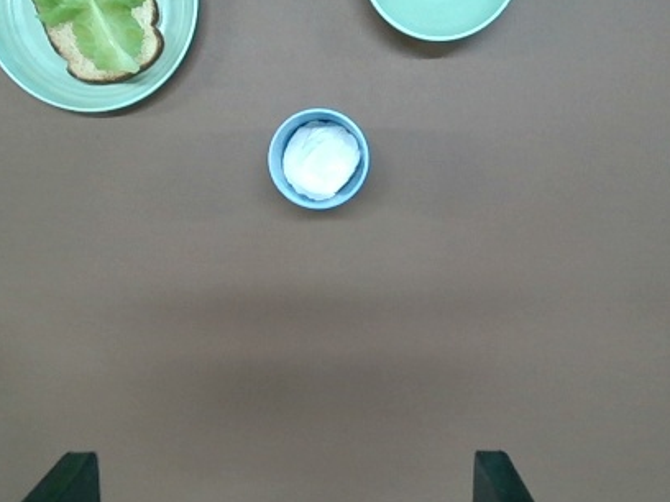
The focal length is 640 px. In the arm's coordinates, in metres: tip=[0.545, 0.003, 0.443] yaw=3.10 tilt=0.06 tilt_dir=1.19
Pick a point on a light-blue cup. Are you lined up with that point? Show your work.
Light-blue cup: at (311, 115)
Spot straight below the gripper: (327, 222)
Gap right in the picture ≈ -0.010 m
Gap up in the picture ≈ 0.100 m
Picture right, in the arm's axes = (cos(yaw), sin(yaw)) = (cos(3.10), sin(3.10)) = (-0.999, 0.042)
Picture up, in the arm's axes = (-sin(yaw), cos(yaw)) = (-0.042, -0.999)
Move = gap right × picture right + gap up × picture up = -0.010 × (-0.999, 0.042) + 0.100 × (-0.042, -0.999) = (0.006, -0.100) m
New position = tip + move = (0.545, 0.003) + (0.006, -0.100) = (0.551, -0.097) m
Distance to move = √(0.006² + (-0.100)²) = 0.100 m
Lined up (within 0.02 m)? 0.100 ≥ 0.02, so no
